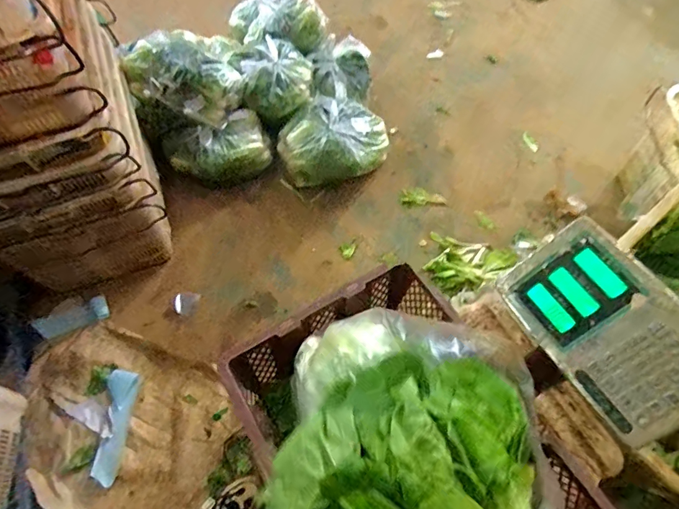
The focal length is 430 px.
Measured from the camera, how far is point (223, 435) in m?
1.208

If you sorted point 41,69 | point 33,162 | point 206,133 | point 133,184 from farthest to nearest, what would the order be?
point 206,133 > point 133,184 > point 33,162 > point 41,69

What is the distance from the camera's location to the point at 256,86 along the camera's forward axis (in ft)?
5.024

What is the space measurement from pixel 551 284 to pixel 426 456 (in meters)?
0.283

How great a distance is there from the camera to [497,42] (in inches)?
78.54

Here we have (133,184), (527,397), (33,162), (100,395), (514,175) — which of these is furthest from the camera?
(514,175)

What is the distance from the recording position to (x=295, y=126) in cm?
153.8

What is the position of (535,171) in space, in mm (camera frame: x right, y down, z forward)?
(759, -320, 1677)

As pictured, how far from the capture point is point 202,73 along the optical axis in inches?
54.88

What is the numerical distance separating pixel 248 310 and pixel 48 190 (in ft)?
2.064

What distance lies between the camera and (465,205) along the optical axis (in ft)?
5.016

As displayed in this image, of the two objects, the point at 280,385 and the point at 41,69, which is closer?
the point at 280,385

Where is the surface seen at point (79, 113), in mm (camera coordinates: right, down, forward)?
(-543, -295, 905)

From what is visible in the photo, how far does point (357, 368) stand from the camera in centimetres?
53.6

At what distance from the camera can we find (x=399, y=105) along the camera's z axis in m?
1.865

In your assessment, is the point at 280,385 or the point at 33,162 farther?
the point at 33,162

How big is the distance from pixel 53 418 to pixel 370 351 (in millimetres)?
1138

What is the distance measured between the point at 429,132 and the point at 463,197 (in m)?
0.385

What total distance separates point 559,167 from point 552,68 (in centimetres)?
58.3

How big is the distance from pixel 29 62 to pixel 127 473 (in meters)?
0.993

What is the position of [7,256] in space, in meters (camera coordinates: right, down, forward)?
(-0.856, 0.004, 1.121)

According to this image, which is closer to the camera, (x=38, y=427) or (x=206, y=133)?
(x=38, y=427)

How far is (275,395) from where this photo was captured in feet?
2.373
